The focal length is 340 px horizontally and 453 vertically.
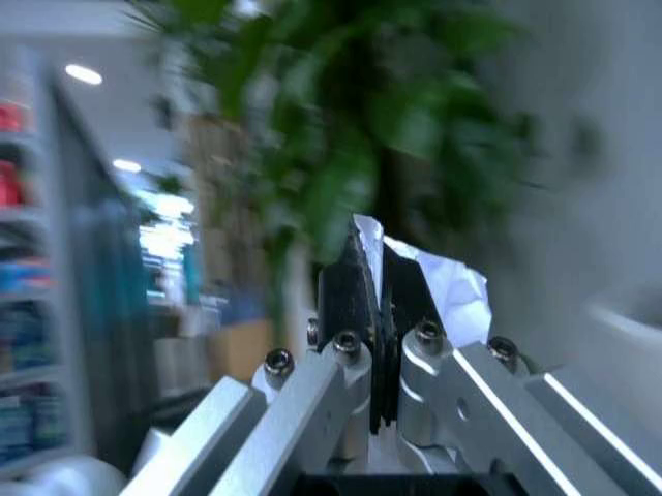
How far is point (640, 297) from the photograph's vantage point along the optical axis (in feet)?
2.476

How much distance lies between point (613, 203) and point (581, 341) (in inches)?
11.32

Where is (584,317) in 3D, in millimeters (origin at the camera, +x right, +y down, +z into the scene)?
(669, 135, 875)

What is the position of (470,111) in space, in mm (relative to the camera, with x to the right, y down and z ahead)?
(255, -189, 609)

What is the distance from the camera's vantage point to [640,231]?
74.2 centimetres

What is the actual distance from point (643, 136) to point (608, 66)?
0.145 m

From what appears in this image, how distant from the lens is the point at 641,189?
73.1cm

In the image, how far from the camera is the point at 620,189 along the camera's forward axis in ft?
2.522

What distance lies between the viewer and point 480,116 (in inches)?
24.41

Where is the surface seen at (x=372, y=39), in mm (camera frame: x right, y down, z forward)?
(71, -261, 555)

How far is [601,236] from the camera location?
815 mm

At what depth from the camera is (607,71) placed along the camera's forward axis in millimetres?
764

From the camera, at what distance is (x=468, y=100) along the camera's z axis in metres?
0.601

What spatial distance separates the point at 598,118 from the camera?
793 mm
